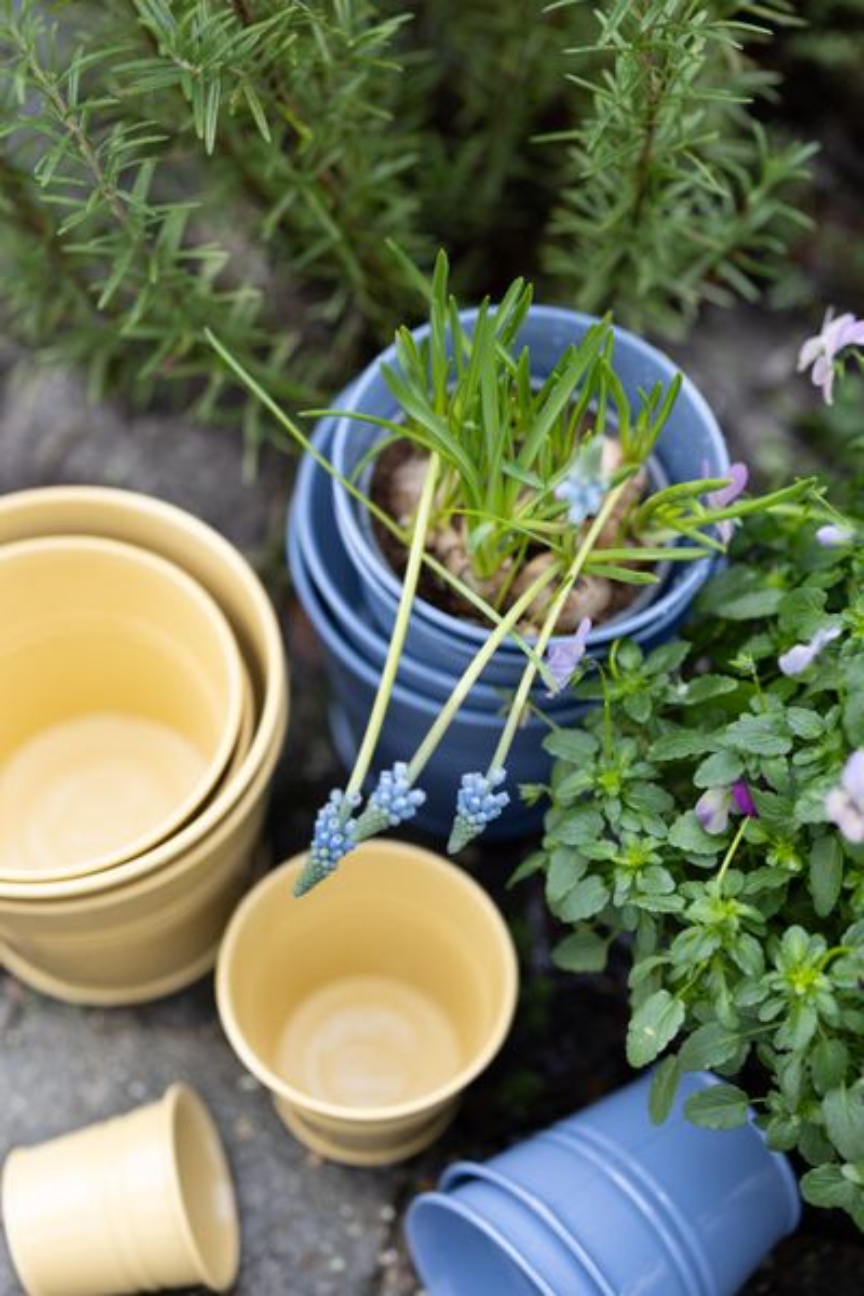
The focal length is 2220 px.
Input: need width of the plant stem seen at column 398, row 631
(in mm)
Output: 4mm.
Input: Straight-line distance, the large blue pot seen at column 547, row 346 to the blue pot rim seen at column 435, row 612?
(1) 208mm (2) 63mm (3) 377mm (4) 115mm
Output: (4) 115mm
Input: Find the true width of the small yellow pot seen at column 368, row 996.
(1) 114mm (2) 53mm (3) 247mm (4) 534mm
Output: (1) 114mm
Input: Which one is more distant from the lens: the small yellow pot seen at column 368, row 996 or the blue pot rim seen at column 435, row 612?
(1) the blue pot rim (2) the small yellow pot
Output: (2) the small yellow pot
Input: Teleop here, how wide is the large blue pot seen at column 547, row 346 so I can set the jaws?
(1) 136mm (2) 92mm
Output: (1) 136mm
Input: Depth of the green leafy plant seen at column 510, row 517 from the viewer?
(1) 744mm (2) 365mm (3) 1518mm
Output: (1) 744mm
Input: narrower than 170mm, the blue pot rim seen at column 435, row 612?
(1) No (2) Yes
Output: (2) Yes
